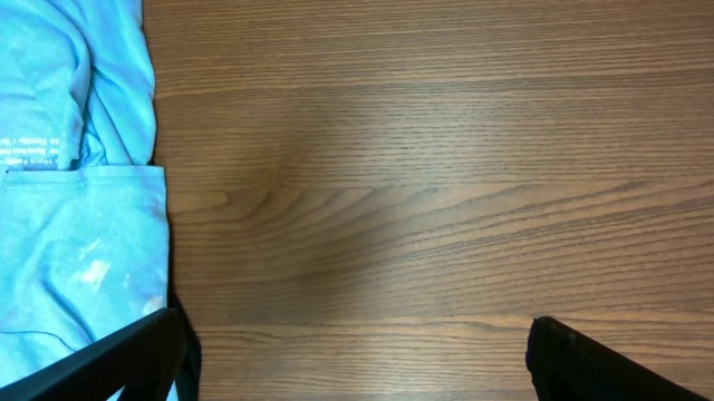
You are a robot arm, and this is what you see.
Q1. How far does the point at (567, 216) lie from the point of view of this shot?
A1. 13in

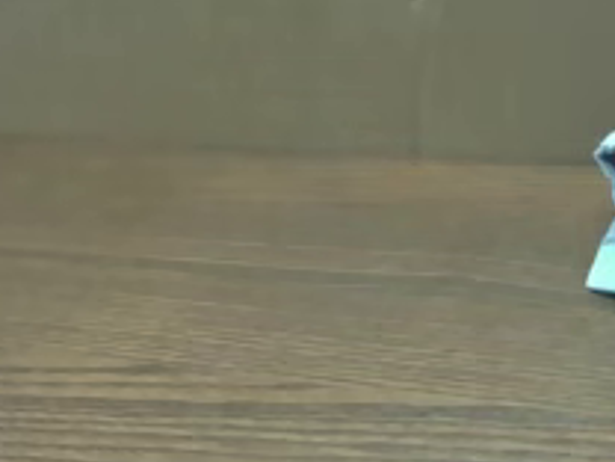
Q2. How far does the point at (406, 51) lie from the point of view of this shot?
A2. 24in

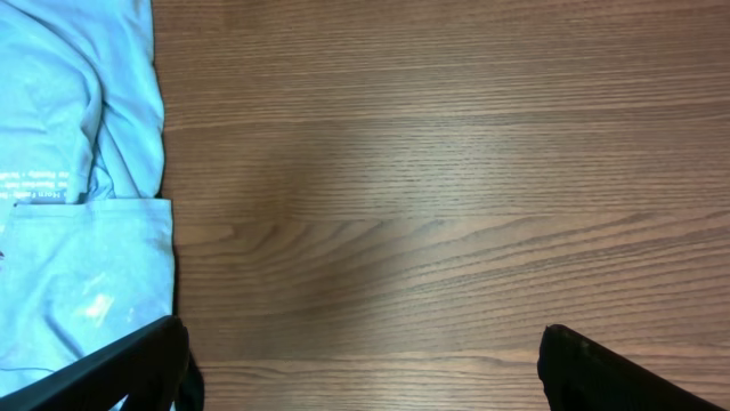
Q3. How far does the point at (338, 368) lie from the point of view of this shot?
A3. 13in

